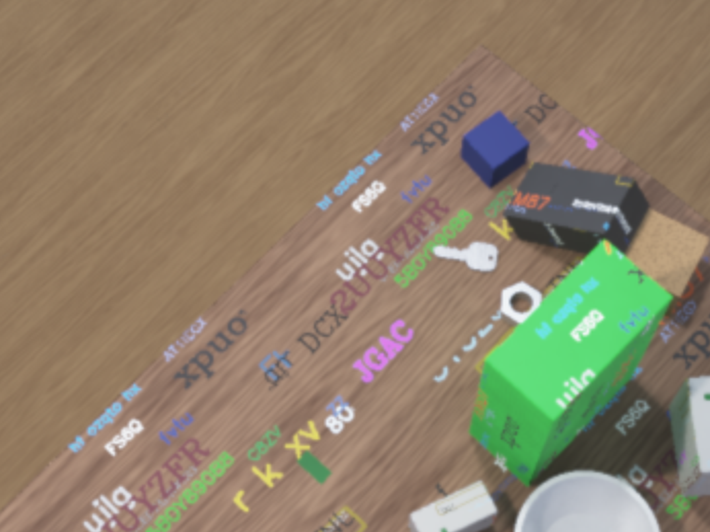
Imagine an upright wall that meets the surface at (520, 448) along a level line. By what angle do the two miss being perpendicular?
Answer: roughly 90°
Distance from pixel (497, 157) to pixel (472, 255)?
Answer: roughly 7 cm
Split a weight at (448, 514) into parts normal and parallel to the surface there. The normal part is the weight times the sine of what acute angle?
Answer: roughly 90°
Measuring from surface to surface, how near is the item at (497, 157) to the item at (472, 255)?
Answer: roughly 4 cm
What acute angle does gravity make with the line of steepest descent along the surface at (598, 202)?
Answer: roughly 57°
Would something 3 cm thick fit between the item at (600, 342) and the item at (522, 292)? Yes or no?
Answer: no
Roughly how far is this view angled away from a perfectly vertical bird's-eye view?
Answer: roughly 22°
